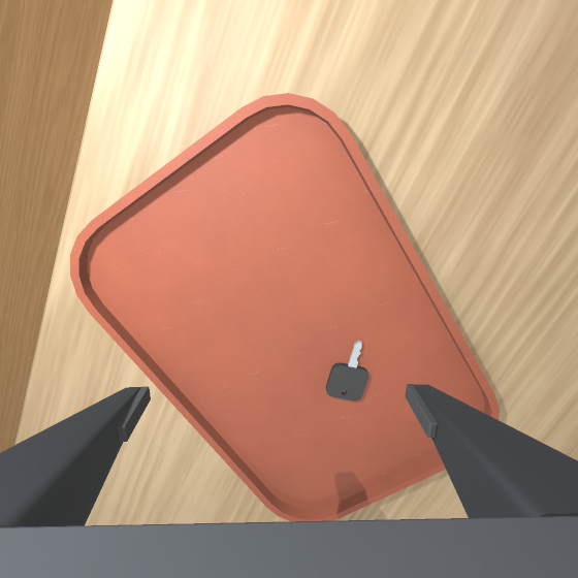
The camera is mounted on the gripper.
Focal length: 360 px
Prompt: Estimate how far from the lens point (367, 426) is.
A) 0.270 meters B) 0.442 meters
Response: A) 0.270 meters

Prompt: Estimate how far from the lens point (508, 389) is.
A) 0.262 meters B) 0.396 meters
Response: A) 0.262 meters

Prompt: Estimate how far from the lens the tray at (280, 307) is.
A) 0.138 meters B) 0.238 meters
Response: B) 0.238 meters

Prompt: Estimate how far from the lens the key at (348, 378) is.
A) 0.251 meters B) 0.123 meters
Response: A) 0.251 meters

